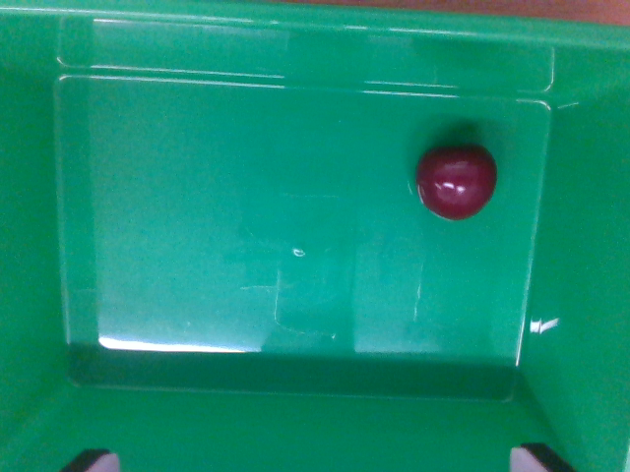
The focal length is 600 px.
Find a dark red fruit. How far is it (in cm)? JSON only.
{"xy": [456, 177], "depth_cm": 38.4}
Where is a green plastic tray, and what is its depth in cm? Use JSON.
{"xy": [237, 294], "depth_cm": 43.9}
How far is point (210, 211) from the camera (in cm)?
42.6
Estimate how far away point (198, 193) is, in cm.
42.3
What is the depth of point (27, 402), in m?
0.393
